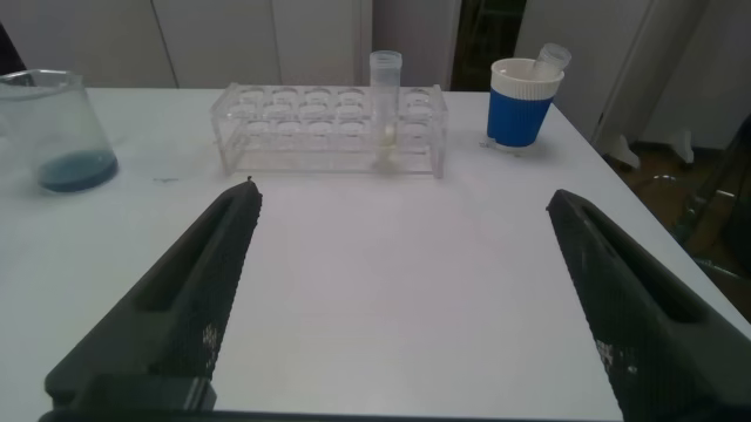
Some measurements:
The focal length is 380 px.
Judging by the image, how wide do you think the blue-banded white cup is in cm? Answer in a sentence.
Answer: The real width of the blue-banded white cup is roughly 6.3 centimeters.
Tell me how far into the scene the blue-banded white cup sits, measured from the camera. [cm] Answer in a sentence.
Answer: The z-distance from the camera to the blue-banded white cup is 40.0 centimeters.
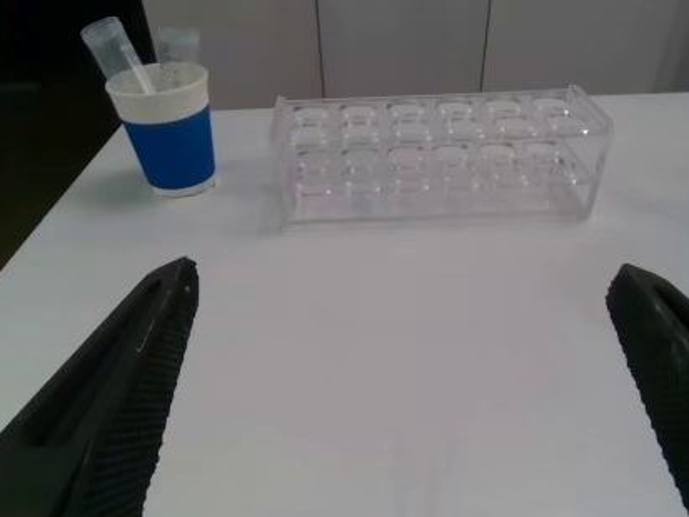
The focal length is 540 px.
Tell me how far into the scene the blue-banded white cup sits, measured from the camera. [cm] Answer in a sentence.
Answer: The z-distance from the camera to the blue-banded white cup is 40.6 centimeters.
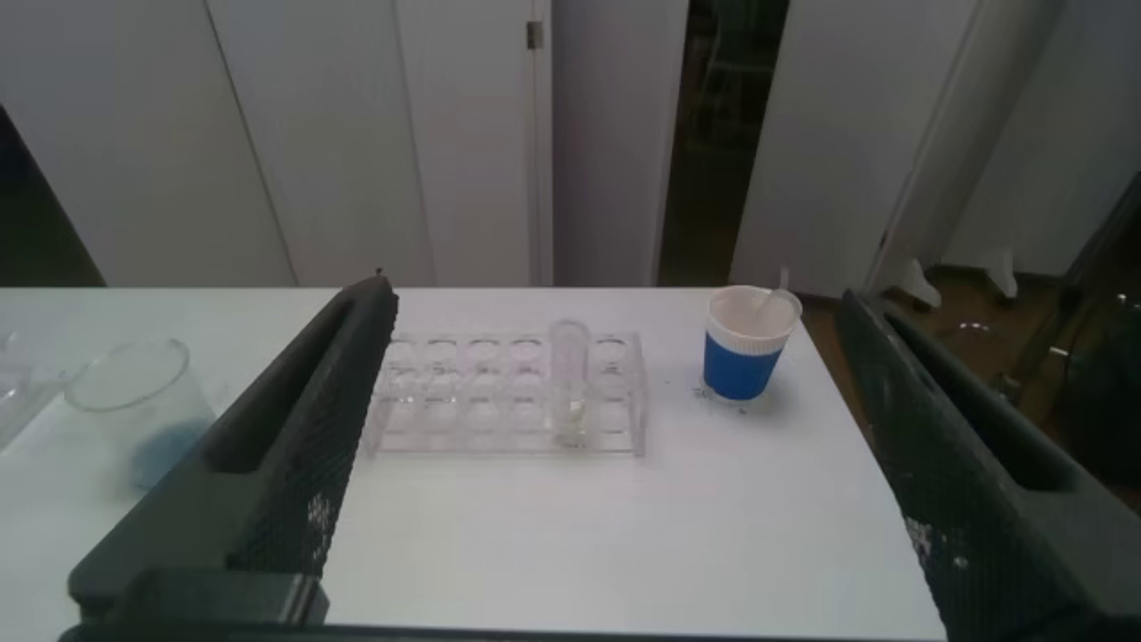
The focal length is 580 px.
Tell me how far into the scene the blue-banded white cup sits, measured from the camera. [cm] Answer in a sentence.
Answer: The z-distance from the camera to the blue-banded white cup is 51.0 centimeters.
